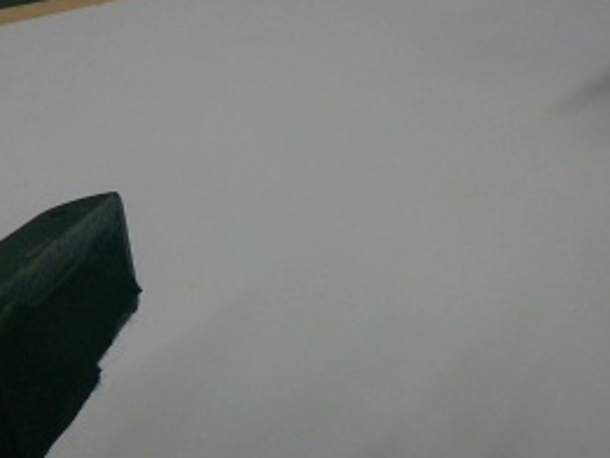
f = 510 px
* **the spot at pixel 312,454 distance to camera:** 14 centimetres
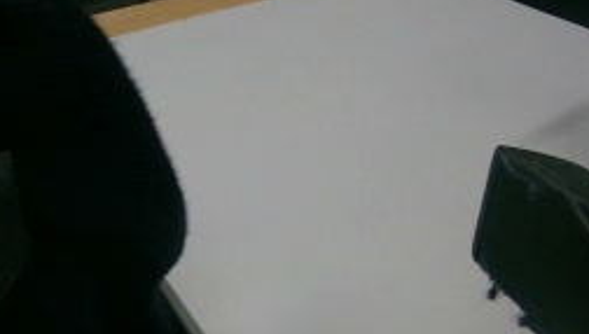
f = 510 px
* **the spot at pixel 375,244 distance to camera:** 35 centimetres
